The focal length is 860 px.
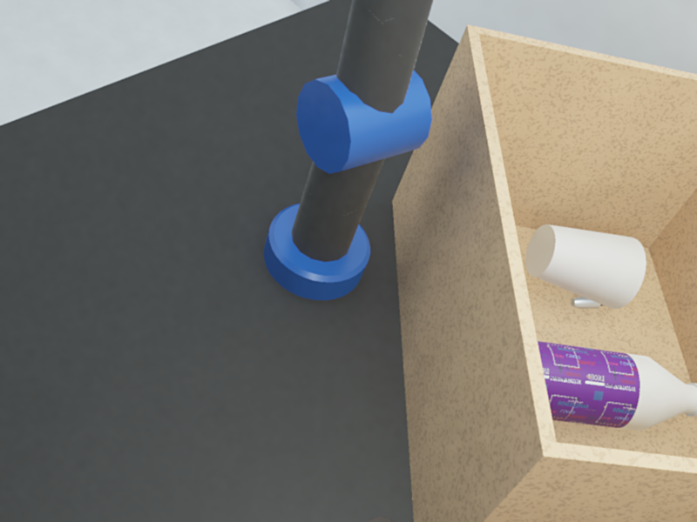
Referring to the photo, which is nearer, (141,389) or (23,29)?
(141,389)

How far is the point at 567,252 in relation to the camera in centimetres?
78.1

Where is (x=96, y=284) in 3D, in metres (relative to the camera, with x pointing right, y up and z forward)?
(-0.215, -0.020, 0.728)

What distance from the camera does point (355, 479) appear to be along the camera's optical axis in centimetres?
67.3

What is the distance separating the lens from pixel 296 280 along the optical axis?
757 millimetres

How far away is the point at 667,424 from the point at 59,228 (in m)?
0.577

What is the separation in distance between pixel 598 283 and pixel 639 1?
1.343ft

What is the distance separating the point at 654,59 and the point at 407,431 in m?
0.593

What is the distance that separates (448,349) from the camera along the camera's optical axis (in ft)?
2.117

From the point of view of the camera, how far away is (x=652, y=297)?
0.887 meters

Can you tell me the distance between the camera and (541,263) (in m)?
0.795

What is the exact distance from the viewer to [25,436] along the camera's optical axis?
62.8 cm

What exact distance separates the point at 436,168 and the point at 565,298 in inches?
8.36

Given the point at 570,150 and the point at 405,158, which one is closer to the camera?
the point at 570,150

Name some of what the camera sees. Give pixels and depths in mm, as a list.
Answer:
- bottle (612, 388): 715 mm
- cup (588, 264): 786 mm

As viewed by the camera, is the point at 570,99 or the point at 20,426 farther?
the point at 570,99

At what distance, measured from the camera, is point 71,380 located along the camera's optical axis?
666 mm

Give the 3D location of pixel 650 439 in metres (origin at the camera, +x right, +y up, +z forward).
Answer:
(0.271, -0.161, 0.768)
